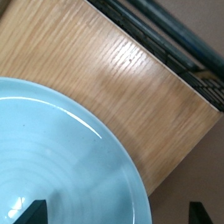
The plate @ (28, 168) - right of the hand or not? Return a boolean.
false
